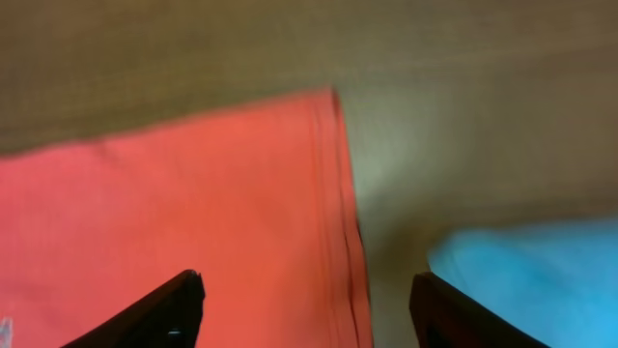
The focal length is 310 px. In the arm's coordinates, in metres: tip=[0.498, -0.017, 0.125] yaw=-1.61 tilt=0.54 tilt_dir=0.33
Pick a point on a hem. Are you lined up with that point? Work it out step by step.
Hem: pixel (338, 194)
Spot straight below the gripper: (346, 235)
Gap right in the image: about -0.005 m
Gap up in the image: about 0.029 m
Image right, in the arm's axes = (cos(yaw), sin(yaw)) = (cos(-1.61), sin(-1.61)) = (-0.039, -0.999)
Image up, in the arm's axes = (-sin(yaw), cos(yaw)) = (0.999, -0.039)
Move = gap right * image right + gap up * image up = -0.005 * (-0.039, -0.999) + 0.029 * (0.999, -0.039) = (0.029, 0.004) m
Target = tip + move = (0.498, -0.017) + (0.029, 0.004) = (0.527, -0.013) m
Length of the move = sqrt(0.029^2 + 0.004^2) = 0.029 m
Lined up (within 0.02 m)? 0.029 >= 0.02, so no
